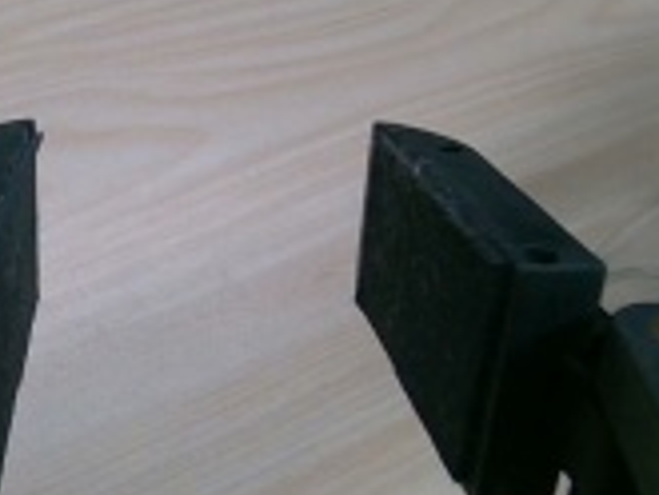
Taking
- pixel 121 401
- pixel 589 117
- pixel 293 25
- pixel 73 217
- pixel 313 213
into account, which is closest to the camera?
pixel 121 401

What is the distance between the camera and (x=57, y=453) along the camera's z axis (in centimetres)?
19.7

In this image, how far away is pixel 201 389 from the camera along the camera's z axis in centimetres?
22.1

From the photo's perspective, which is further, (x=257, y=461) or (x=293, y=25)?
(x=293, y=25)

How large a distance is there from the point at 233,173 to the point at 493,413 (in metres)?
0.187

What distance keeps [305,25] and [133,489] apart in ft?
0.615

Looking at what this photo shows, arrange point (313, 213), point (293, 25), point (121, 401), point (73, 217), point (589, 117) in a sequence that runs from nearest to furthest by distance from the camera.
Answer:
point (121, 401)
point (73, 217)
point (313, 213)
point (293, 25)
point (589, 117)

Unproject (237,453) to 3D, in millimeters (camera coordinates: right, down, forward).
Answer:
(-23, 50, 216)

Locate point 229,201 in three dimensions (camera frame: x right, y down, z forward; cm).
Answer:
(-3.0, -1.4, 26.0)

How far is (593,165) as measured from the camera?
33.5cm

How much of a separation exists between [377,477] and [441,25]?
0.193 meters

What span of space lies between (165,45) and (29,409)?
5.49 inches

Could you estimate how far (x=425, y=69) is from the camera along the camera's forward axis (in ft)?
1.088

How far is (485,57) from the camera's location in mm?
349

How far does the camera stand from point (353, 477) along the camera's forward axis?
0.739 ft

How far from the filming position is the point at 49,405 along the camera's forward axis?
202mm

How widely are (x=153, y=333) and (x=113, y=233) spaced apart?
3.2 centimetres

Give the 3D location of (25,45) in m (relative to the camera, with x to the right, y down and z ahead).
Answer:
(-0.097, -0.065, 0.263)

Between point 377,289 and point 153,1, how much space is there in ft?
0.695

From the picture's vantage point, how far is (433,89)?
327mm

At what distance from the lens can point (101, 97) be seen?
0.864ft

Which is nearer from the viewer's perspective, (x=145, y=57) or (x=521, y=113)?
(x=145, y=57)
